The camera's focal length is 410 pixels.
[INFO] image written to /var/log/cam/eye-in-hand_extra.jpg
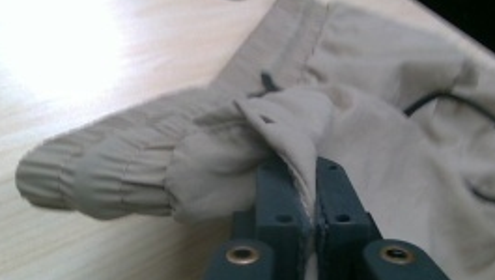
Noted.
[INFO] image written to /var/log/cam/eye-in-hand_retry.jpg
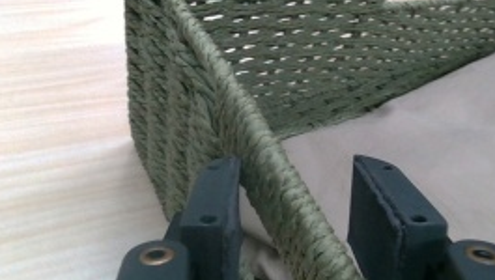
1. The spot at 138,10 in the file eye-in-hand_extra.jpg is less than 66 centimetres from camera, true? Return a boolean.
True
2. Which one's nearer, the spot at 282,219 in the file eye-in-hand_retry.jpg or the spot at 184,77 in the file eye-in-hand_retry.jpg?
The spot at 282,219 in the file eye-in-hand_retry.jpg.
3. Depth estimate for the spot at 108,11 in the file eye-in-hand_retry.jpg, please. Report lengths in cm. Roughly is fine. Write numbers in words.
Thirty-one centimetres.
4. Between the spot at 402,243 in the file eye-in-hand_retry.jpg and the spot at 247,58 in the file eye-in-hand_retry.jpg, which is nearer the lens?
The spot at 402,243 in the file eye-in-hand_retry.jpg.
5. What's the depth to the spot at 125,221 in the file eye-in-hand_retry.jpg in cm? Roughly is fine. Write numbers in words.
Twenty-one centimetres.
